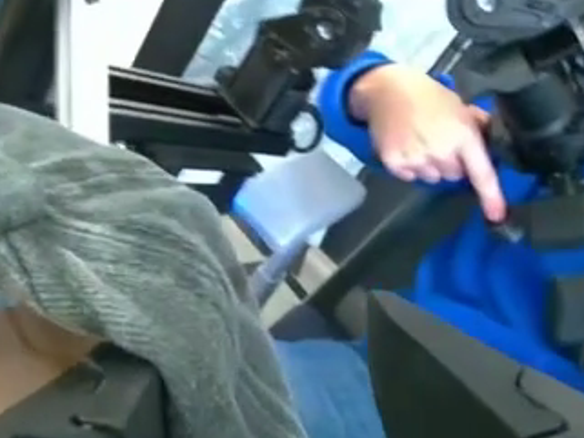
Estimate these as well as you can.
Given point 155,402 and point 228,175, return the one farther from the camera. point 228,175
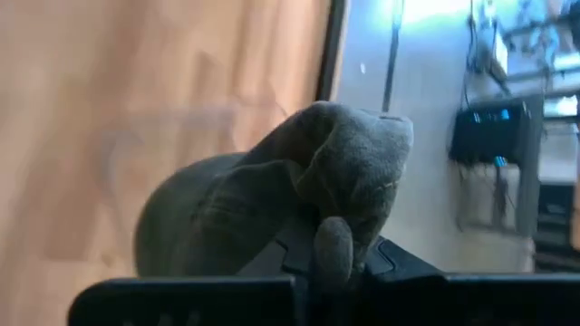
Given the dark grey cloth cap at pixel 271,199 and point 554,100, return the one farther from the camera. point 554,100
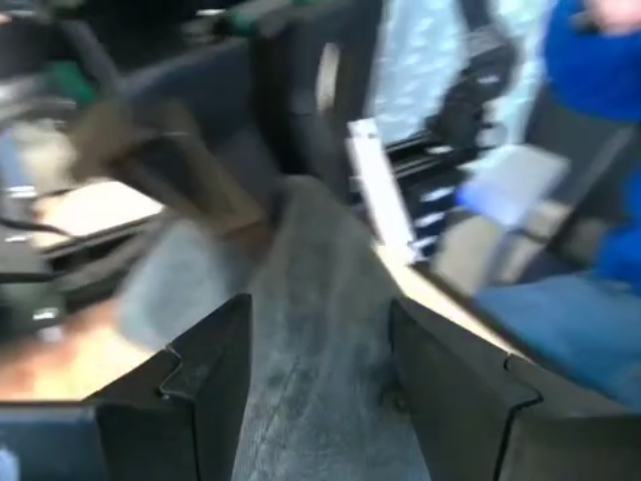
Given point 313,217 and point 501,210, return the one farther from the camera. point 501,210
